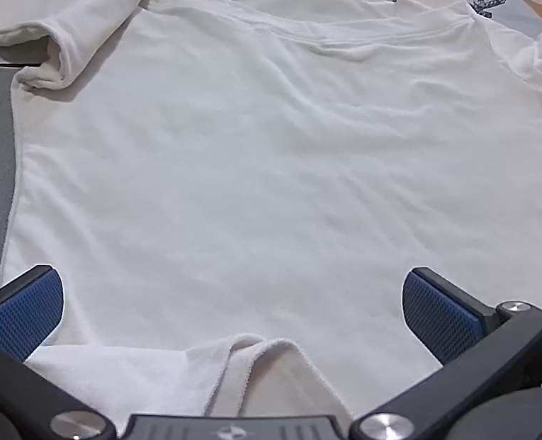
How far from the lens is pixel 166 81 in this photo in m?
0.400

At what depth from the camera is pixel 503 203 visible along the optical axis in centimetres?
36.4

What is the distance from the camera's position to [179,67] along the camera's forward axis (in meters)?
0.413

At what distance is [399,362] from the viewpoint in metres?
0.278

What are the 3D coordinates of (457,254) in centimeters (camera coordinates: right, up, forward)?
(12.2, -2.5, 33.1)

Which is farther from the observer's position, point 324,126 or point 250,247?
point 324,126

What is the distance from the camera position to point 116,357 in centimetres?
23.4

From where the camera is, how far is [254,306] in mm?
290

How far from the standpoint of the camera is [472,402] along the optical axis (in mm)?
73

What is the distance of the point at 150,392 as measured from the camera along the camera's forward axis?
0.727ft

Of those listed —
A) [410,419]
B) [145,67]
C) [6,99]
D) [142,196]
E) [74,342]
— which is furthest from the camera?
[145,67]

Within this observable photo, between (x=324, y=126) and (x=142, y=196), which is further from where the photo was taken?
(x=324, y=126)

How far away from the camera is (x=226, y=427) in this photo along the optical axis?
6.6cm

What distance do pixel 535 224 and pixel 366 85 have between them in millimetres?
182

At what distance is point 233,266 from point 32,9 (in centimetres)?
33.5

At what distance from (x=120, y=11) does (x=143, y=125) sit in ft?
0.419

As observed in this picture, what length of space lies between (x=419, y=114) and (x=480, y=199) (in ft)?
0.307

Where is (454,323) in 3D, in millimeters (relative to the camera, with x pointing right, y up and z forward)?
(42, -25, 116)

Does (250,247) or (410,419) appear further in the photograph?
(250,247)

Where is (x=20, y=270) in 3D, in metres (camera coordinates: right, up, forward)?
(-0.141, -0.032, 0.275)

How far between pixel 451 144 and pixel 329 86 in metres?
0.111

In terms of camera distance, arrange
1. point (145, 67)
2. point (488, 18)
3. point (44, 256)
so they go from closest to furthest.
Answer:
1. point (44, 256)
2. point (145, 67)
3. point (488, 18)

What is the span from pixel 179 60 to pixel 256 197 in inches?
6.09
